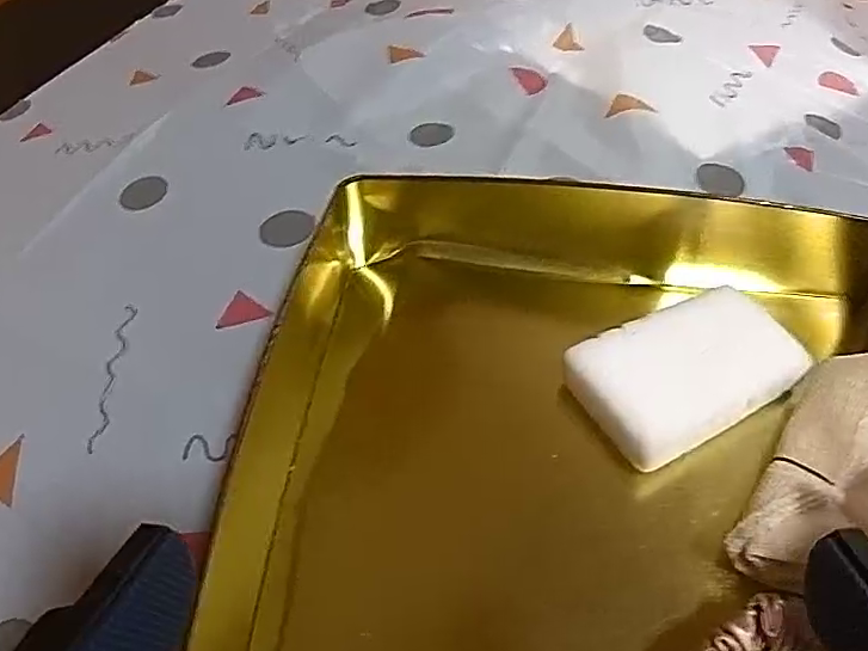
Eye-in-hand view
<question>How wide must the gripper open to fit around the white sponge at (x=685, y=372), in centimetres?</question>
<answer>5.7 centimetres</answer>
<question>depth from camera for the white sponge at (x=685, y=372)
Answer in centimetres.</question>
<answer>28.3 centimetres</answer>
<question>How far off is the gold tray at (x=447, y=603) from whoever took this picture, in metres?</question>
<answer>0.234 metres</answer>
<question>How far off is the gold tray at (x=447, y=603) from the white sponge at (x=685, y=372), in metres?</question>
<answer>0.127 metres</answer>
